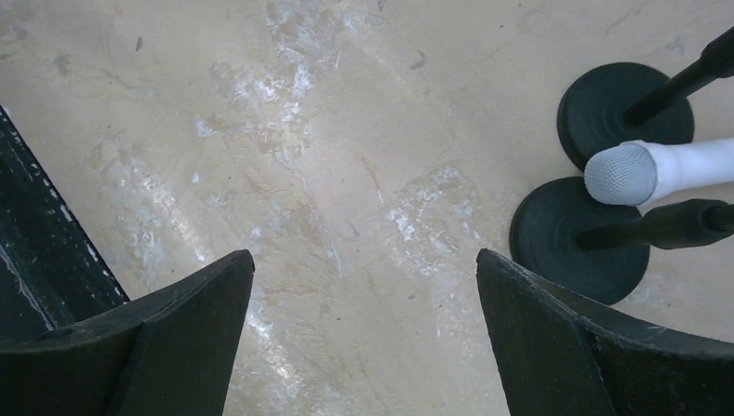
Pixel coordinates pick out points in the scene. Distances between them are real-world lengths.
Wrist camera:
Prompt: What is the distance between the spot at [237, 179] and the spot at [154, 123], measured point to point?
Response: 10 centimetres

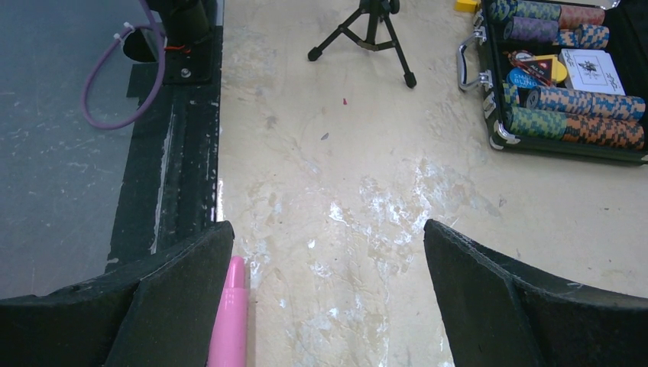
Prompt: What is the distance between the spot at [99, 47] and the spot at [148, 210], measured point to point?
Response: 31 centimetres

